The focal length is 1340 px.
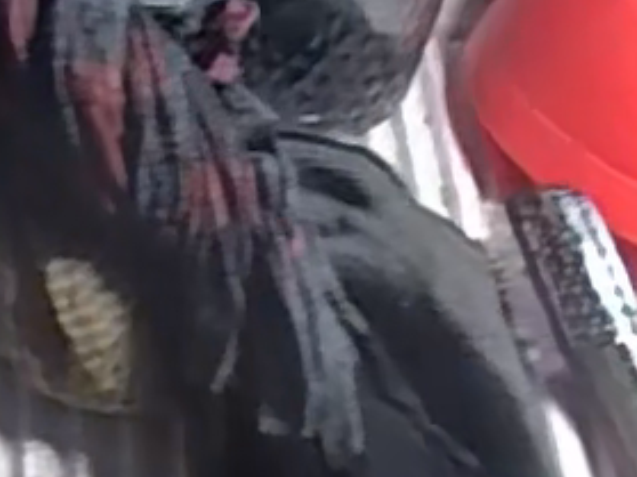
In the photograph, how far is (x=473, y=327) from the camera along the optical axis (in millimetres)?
453

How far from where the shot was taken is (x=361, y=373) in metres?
0.428

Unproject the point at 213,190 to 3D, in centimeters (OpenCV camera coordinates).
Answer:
(-3.4, -1.5, 42.4)

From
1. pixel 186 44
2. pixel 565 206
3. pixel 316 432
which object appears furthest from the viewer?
pixel 565 206

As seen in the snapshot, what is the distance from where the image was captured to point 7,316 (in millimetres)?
443

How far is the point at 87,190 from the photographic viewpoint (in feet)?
1.397

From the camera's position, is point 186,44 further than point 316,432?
Yes

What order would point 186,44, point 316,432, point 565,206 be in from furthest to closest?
point 565,206 > point 186,44 > point 316,432

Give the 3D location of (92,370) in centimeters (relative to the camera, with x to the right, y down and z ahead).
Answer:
(-7.5, 4.4, 44.2)

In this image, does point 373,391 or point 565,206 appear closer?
point 373,391

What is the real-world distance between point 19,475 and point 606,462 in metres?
0.218

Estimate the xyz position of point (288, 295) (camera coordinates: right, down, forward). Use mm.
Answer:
(-10, 18, 415)

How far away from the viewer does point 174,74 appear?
1.441ft

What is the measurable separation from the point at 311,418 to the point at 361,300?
6.5 cm

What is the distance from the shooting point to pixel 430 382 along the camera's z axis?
463 millimetres

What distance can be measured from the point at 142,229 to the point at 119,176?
0.020 m

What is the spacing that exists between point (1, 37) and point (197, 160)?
0.074m

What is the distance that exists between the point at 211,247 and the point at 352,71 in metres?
0.169

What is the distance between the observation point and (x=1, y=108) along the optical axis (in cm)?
43.5

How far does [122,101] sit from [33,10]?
0.135 ft

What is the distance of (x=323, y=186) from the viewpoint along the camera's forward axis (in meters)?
0.473

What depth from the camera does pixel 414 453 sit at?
1.431ft

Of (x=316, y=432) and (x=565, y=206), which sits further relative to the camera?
(x=565, y=206)
